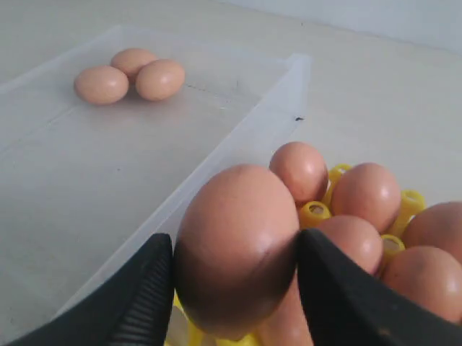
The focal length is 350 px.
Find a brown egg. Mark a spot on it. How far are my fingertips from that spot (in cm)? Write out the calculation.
Where the fingertips would meet: pixel (234, 259), depth ≈ 12.0 cm
Brown egg: pixel (234, 249), depth ≈ 9.9 cm
Forward = object depth − fingertip depth = 9.9 − 12.0 = -2.1 cm
Right of the fingertips ≈ 0.0 cm
Down from the fingertips ≈ -0.9 cm
Distance = √(forward² + right² + down²) = √((-2.1)² + 0.0² + (-0.9)²) = 2.3 cm
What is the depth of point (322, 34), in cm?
52.4
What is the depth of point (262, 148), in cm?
32.5
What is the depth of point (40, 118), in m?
0.399
